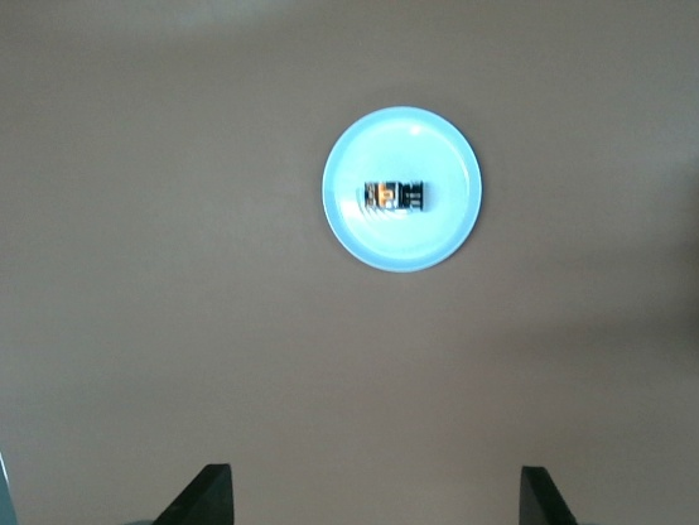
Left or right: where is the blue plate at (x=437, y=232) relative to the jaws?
right
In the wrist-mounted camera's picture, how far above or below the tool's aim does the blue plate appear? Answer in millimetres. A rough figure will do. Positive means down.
-115
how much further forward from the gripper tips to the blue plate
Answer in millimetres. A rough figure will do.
428
